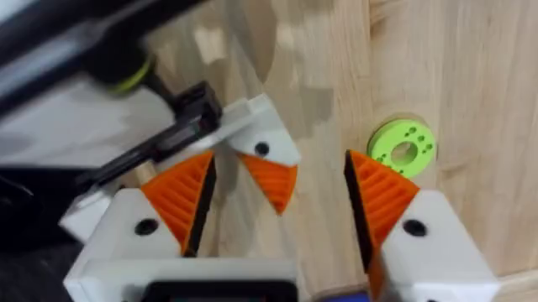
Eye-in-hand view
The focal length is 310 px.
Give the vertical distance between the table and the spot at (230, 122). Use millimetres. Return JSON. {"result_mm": 186}
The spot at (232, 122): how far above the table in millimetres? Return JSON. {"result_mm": 186}
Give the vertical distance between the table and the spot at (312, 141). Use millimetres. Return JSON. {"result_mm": 0}
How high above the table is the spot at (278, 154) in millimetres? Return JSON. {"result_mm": 174}
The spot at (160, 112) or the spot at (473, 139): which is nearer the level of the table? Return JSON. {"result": "spot at (473, 139)"}
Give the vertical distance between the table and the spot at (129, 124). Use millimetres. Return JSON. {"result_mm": 202}
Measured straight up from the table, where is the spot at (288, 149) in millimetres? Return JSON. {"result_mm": 174}
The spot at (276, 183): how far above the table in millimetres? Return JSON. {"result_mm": 166}
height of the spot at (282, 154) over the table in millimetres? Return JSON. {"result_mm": 174}
